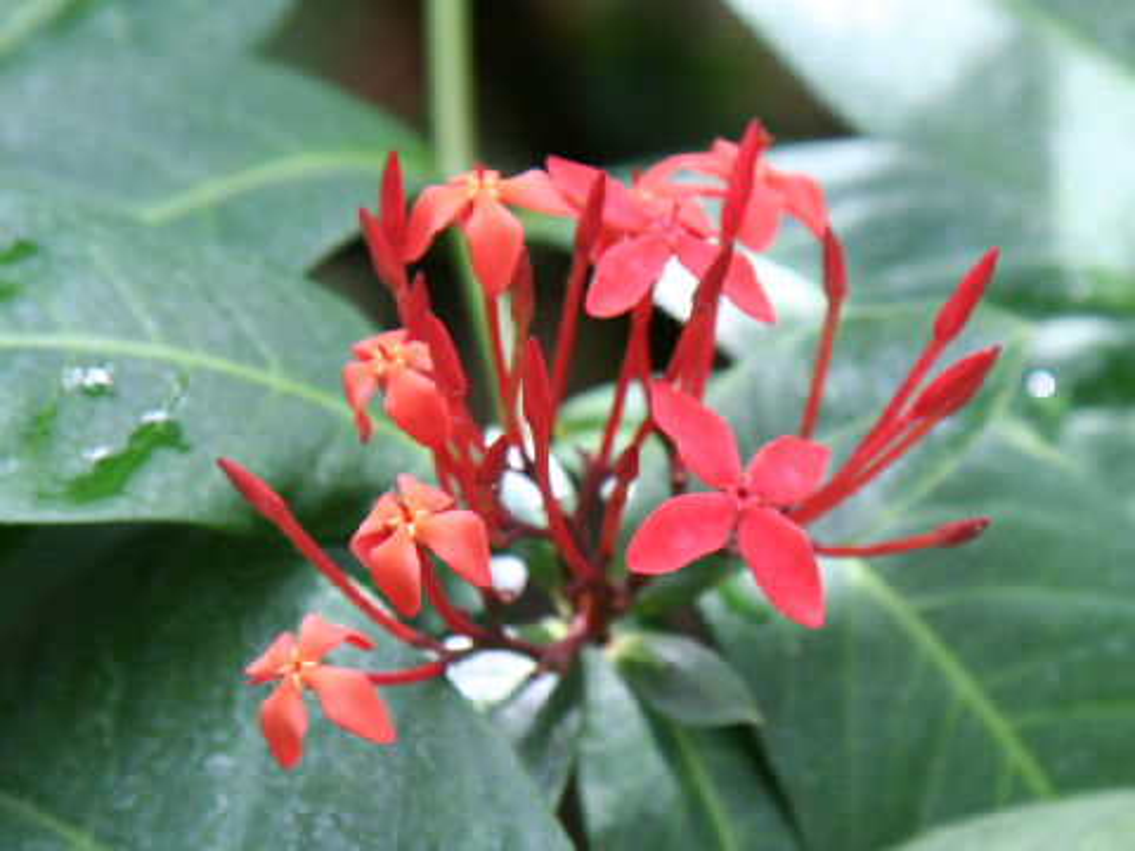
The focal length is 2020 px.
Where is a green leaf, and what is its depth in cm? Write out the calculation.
Position in the image: (682, 679)
Opposite edges: (613, 644), (760, 719)
Span in pixels = √((760 − 613)² + (719 − 644)²) = 165 px
Physical span ≈ 2.0 cm
Depth = focal length × physical span / span in pixels = 2020 × 2.0 / 165 = 24.5 cm
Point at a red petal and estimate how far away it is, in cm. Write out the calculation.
Position in the image: (781, 563)
Opposite edges: (748, 507), (816, 627)
Span in pixels = √((816 − 748)² + (627 − 507)²) = 138 px
Physical span ≈ 1.4 cm
Depth = focal length × physical span / span in pixels = 2020 × 1.4 / 138 = 20.5 cm
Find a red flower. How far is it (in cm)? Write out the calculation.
Position in the image: (736, 507)
Opposite edges: (651, 393), (821, 622)
Span in pixels = √((821 − 651)² + (622 − 393)²) = 285 px
Physical span ≈ 2.9 cm
Depth = focal length × physical span / span in pixels = 2020 × 2.9 / 285 = 20.6 cm
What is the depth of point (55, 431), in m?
0.23
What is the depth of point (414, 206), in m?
0.23
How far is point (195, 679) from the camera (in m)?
0.24
